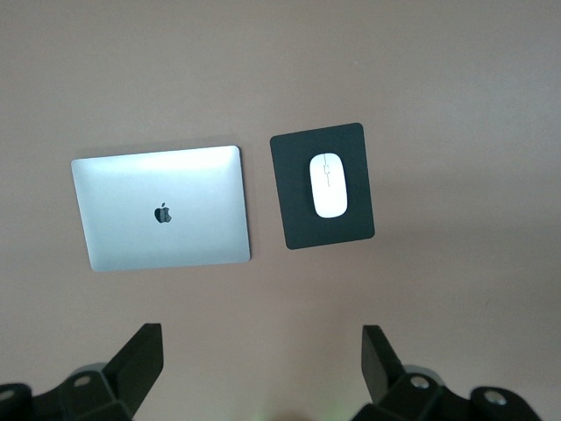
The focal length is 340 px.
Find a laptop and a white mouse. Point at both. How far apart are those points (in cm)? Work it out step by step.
Laptop: at (159, 210), depth ≈ 61.8 cm
White mouse: at (326, 166), depth ≈ 58.0 cm
Difference in the image plane ≈ 30.9 cm
Depth difference = 61.8 - 58.0 = 3.8 cm
Distance = √(difference in the image plane² + depth difference²) = √(30.9² + 3.8²) = 31.1 cm
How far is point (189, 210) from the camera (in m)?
0.617
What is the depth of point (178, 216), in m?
0.619
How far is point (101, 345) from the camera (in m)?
0.679
